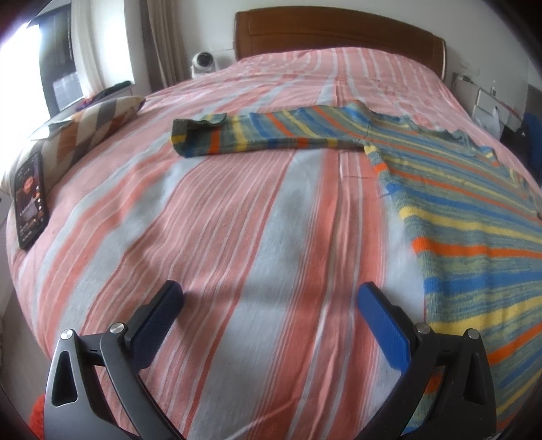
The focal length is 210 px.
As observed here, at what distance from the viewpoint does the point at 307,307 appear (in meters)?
0.095

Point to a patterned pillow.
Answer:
(91, 122)

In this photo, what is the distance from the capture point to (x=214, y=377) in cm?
7.4

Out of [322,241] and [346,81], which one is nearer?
[322,241]

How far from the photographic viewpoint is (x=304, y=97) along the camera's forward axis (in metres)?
0.343

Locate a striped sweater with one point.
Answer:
(474,216)

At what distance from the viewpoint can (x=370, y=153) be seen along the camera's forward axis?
178 mm

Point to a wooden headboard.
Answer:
(338, 34)

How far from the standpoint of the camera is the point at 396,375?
0.065 meters

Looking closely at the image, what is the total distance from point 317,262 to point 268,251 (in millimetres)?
28

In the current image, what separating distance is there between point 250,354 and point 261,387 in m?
0.017

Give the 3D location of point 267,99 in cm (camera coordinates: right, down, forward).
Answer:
(-0.4, -23.2, 34.0)

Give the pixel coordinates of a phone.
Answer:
(30, 200)

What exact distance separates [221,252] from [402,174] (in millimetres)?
166

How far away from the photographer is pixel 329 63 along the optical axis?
3.339ft

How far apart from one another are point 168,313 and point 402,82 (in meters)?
1.472

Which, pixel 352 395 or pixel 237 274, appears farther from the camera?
pixel 237 274

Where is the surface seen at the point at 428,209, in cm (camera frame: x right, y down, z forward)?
(12.3, -1.2, 12.8)

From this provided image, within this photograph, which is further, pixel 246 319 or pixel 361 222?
pixel 361 222

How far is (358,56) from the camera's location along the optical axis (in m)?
0.949

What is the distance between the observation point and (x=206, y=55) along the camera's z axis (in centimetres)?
139.7
